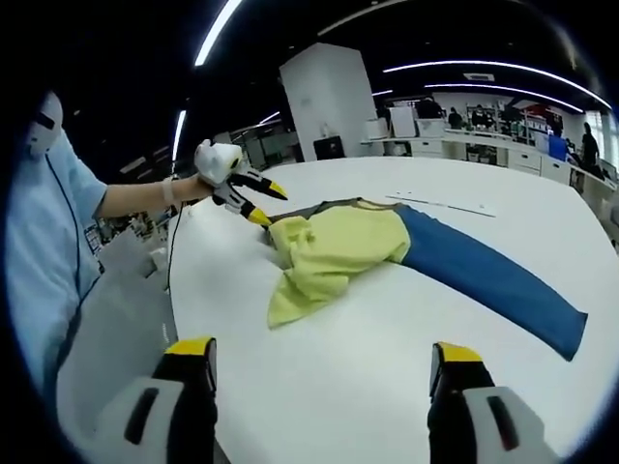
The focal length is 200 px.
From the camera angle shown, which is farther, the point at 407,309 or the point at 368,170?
the point at 368,170

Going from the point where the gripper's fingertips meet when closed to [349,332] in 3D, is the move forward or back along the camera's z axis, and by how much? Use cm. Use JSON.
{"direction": "forward", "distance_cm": 7.8}

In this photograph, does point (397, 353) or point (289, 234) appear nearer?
point (397, 353)

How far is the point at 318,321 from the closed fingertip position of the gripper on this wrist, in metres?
0.107

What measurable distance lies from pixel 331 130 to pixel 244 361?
9.719ft

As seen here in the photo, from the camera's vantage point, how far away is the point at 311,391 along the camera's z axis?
6.07 inches

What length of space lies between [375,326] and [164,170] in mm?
5835

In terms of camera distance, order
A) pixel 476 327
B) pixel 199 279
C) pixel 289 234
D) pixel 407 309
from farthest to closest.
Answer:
pixel 199 279 → pixel 289 234 → pixel 407 309 → pixel 476 327

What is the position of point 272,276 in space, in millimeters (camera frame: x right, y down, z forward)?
(-79, 49, 329)

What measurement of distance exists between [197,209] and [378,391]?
138.7 cm

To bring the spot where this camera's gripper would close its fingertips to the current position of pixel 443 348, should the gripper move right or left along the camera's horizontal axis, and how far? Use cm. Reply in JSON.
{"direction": "right", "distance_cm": 5.4}

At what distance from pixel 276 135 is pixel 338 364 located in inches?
222.54

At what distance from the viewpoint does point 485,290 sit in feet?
0.609

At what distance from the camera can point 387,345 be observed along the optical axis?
0.179 meters

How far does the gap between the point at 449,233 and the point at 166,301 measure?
57.0 cm

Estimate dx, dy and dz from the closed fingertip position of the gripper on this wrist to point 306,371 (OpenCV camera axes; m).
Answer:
(-0.025, 0.067, 0.047)

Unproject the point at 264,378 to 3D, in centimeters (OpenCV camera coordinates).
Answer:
(-5.7, 13.5, 17.4)

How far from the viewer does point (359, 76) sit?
2.372 m

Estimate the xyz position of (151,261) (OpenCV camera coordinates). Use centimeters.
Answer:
(-146.3, 12.1, 131.8)

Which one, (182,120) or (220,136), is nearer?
(182,120)

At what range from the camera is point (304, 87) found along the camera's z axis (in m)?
2.391

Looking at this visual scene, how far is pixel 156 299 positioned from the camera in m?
0.332

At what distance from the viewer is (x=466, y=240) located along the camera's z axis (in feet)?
0.892

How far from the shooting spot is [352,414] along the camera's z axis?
127 millimetres

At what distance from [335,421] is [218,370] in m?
0.147

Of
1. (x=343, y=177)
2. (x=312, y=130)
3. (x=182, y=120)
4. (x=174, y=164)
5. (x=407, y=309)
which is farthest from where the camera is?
(x=174, y=164)

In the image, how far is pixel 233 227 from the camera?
23.58 inches
